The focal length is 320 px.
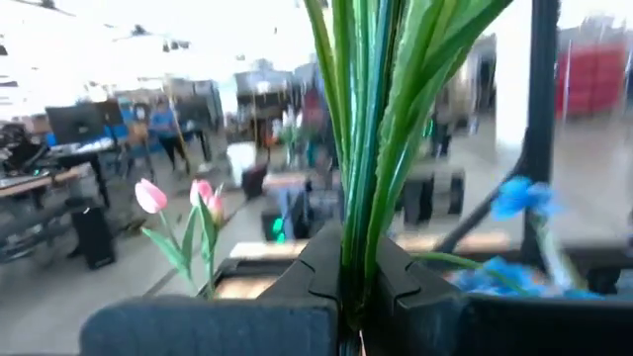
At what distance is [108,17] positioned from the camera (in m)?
4.140

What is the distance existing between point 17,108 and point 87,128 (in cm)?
65.2

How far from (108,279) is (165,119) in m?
2.814

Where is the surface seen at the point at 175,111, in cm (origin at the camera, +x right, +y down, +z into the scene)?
(-218.9, -107.1, 488.8)

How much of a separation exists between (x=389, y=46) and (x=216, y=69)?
5282 millimetres

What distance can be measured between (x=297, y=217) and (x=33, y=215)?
2.725 metres

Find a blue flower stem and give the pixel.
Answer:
(358,178)

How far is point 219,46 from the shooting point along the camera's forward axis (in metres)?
4.744

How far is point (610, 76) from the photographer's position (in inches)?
158.81

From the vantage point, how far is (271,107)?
4983 millimetres

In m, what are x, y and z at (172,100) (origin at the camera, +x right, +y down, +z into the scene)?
(-2.216, -1.227, 4.844)

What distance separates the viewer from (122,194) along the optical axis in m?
4.406

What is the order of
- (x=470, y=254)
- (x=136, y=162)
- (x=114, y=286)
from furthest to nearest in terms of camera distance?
(x=136, y=162)
(x=114, y=286)
(x=470, y=254)

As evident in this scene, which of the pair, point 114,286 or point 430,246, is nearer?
point 430,246

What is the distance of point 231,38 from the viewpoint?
4.707 meters

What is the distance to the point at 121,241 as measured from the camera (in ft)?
11.676

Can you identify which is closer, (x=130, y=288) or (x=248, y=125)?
(x=130, y=288)

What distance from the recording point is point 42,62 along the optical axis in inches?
145.31
